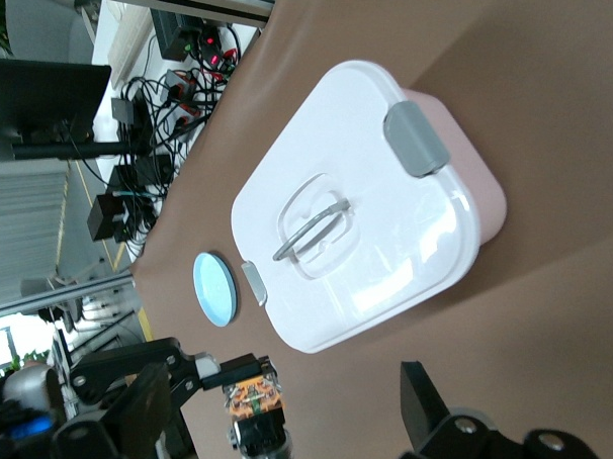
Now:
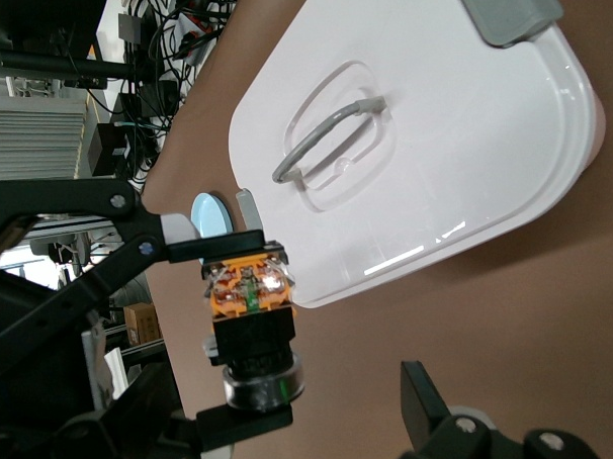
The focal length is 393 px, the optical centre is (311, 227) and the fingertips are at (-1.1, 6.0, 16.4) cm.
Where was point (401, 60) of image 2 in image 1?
[356, 177]
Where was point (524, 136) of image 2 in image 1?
[439, 234]
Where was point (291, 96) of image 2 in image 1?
[280, 193]
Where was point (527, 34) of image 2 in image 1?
[431, 170]
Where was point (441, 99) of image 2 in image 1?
[386, 206]
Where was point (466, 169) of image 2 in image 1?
[408, 252]
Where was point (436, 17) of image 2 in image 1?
[376, 153]
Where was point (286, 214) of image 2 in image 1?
[285, 280]
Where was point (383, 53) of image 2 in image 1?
[344, 170]
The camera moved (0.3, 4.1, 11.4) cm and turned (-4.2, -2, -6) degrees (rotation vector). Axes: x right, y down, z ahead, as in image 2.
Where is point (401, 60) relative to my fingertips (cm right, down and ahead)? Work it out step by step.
Match in image 1: (356, 177)
Lens distortion: small
Corrected for the turn = (356, 177) rotated by (4.2, 2, 6) degrees = (377, 153)
Parallax in y = 153 - 60 = 93 px
Pixels from centre = 153 - 227 = -74 px
Depth = (focal length * move down - pixels from centre * move ahead) / parallax = (393 * 4.1 - (-74) * 11.4) / 93 = (1611.3 - (-843.6)) / 93 = 2454.9 / 93 = 26.4 cm
Right of the camera = (x - centre x) * depth / focal length = (401 - 311) * 26.4 / 393 = 6.0 cm
Down from the camera = (y - centre y) * depth / focal length = (60 - 227) * 26.4 / 393 = -11.2 cm
From the fingertips = (right, down, depth) - fingertips = (6.0, -11.2, 26.4) - (-1.1, 6.0, 16.4) = (7.1, -17.2, 10.0) cm
Is that point where the fingertips would close? no
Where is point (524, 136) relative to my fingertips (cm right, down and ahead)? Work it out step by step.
Match in image 1: (439, 234)
Lens distortion: small
Corrected for the turn = (439, 234) rotated by (4.2, 2, 6) degrees = (454, 219)
Parallax in y = 219 - 136 = 83 px
Pixels from centre = 219 - 227 = -8 px
Depth = (focal length * move down - pixels from centre * move ahead) / parallax = (393 * 4.1 - (-8) * 11.4) / 83 = (1611.3 - (-91.2)) / 83 = 1702.5 / 83 = 20.5 cm
Right of the camera ~ 11.3 cm
Down from the camera ~ -4.8 cm
From the fingertips = (right, down, depth) - fingertips = (11.3, -4.8, 20.5) - (-1.1, 6.0, 16.4) = (12.4, -10.8, 4.1) cm
Is that point where the fingertips would close? no
